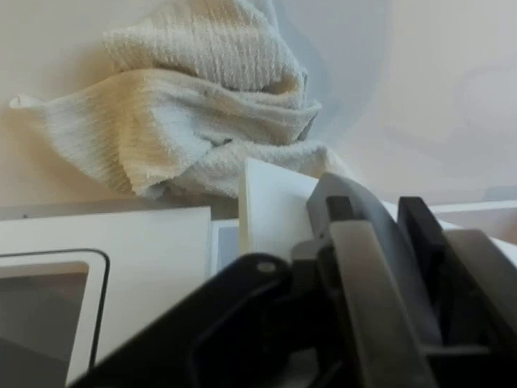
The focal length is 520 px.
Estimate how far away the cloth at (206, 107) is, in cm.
37.0
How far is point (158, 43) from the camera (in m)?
0.337
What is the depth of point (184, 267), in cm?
31.0
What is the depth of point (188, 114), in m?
0.356
